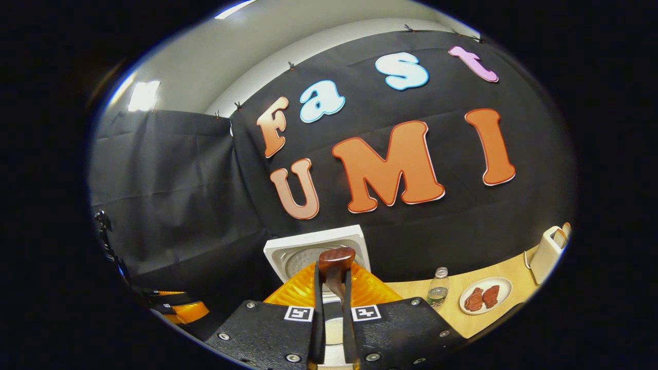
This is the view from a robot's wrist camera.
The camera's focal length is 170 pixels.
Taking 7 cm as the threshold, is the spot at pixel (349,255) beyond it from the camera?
yes

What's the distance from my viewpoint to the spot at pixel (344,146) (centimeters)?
About 59.4 cm.

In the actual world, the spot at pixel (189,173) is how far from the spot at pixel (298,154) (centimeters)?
approx 65.3 cm

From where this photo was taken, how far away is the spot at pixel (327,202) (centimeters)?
Roughly 68.6 cm from the viewpoint.

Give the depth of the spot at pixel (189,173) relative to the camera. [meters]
The camera is 0.674 m from the spot at pixel (189,173).

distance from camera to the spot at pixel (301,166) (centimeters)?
It's about 71.8 cm away.

